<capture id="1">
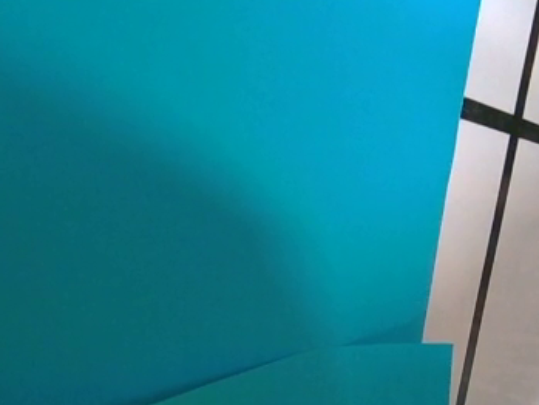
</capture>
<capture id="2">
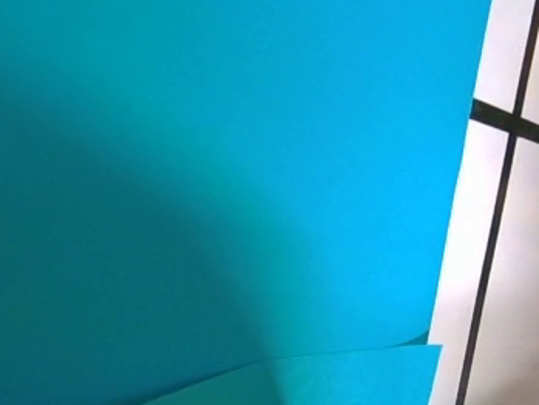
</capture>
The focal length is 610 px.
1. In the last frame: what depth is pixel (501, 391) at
The camera is 14.6 cm from pixel (501, 391).
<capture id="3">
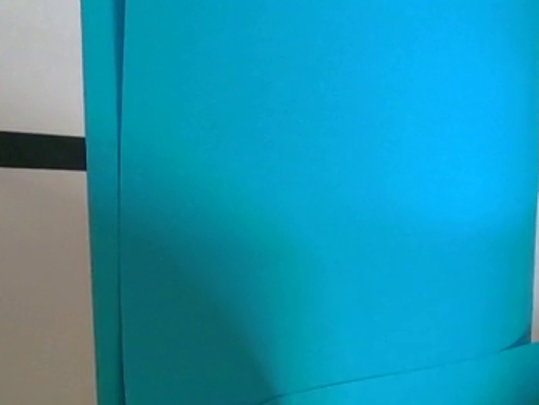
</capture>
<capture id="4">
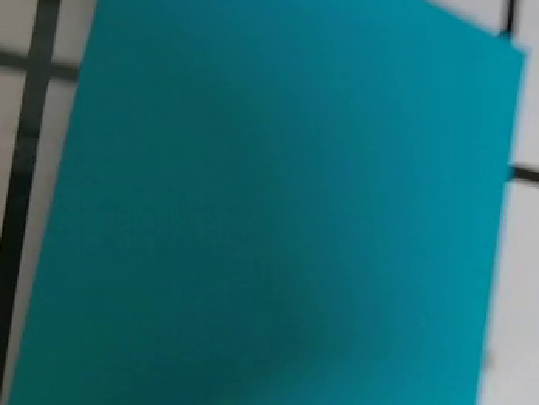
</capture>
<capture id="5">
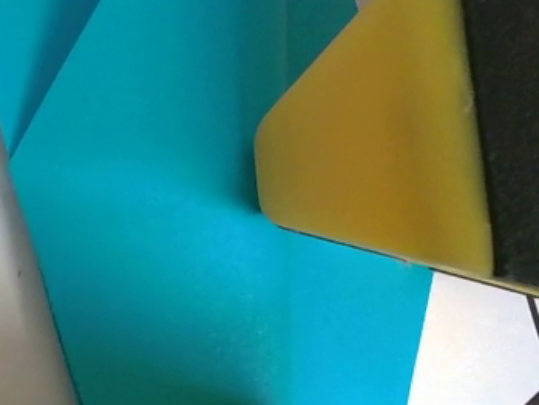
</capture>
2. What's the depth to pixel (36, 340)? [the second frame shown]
6.6 cm.
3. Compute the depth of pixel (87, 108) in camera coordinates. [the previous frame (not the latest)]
The camera is 11.1 cm from pixel (87, 108).
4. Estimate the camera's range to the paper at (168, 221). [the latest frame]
Approximately 9.9 cm.
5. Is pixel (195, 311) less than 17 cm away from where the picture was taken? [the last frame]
Yes.
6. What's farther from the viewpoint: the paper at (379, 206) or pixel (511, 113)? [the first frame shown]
Pixel (511, 113) is farther.
